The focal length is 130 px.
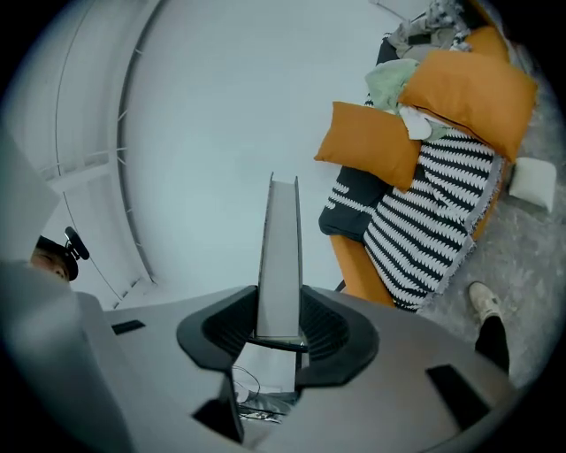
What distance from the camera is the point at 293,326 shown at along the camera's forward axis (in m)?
0.099

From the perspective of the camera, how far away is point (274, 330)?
97mm

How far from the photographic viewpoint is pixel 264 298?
10.4 cm

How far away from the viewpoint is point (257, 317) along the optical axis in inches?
3.90

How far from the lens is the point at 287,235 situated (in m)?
0.128

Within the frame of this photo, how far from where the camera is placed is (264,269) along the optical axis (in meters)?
0.116

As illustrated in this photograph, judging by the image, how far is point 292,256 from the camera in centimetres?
12.1

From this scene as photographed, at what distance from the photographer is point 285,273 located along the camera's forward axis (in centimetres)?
11.4

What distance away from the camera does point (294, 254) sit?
12.1 centimetres
